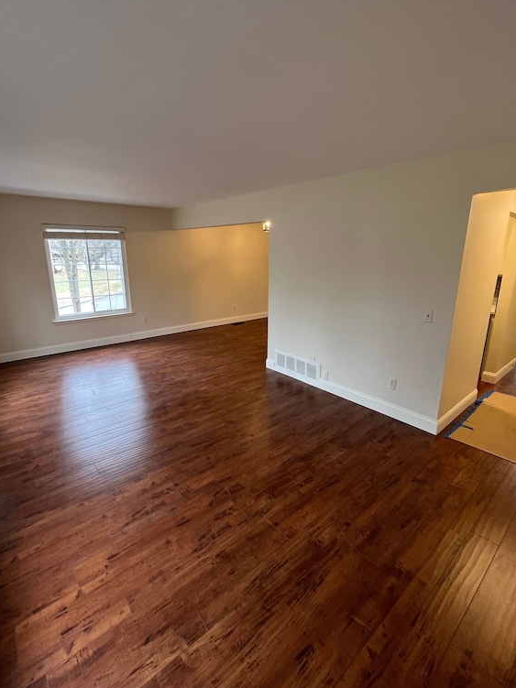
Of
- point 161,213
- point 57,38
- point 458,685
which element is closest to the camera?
point 57,38

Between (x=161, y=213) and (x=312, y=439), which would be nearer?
(x=312, y=439)

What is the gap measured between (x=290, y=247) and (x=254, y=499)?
2.86 m

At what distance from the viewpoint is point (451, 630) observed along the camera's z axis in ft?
5.14

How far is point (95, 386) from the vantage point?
4059 millimetres

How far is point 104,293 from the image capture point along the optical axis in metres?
5.57

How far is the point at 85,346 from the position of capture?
5.48m

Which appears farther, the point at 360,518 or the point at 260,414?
the point at 260,414

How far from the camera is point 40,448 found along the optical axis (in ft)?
9.25

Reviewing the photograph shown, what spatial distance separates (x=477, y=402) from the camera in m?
3.72

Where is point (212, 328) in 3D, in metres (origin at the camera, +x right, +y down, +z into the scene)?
(-1.03, -0.37, 6.98)

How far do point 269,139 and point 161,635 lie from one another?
2.86 meters

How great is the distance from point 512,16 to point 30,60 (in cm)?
175

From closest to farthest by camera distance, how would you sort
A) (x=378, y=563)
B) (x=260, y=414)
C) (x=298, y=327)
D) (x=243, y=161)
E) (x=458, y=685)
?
(x=458, y=685) → (x=378, y=563) → (x=243, y=161) → (x=260, y=414) → (x=298, y=327)

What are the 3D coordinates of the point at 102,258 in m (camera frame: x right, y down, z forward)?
(-2.73, -1.50, 5.39)

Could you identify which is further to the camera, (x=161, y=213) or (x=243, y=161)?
(x=161, y=213)

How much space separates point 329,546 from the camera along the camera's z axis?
196 centimetres

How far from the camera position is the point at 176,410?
11.5 ft

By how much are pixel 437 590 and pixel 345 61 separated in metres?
2.52

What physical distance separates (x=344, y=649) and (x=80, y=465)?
219 cm

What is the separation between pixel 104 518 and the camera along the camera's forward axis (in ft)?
6.96

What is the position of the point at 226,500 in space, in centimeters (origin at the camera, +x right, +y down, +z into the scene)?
(-23, 109, 228)

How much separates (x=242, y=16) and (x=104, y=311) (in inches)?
213
